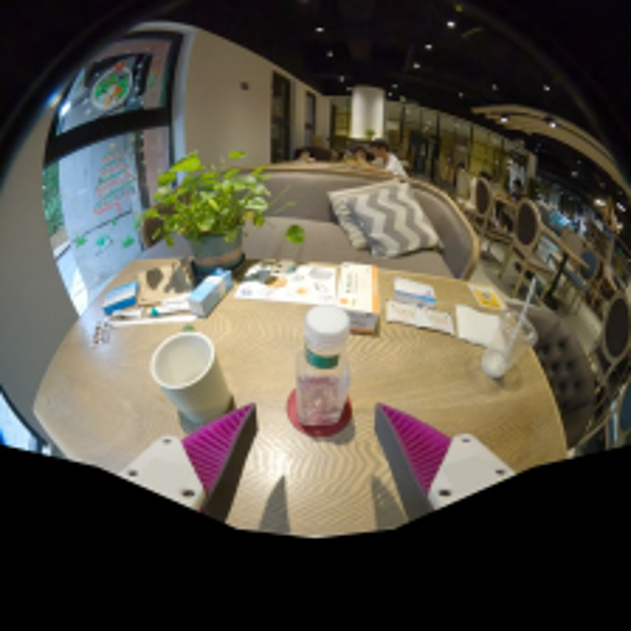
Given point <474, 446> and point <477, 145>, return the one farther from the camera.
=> point <477, 145>
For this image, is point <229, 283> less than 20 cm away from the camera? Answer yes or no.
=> no
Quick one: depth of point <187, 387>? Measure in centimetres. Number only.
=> 23
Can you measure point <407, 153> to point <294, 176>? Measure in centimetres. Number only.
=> 506
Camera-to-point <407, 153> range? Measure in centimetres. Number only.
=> 465
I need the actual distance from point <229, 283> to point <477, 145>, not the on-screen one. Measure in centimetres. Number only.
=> 671
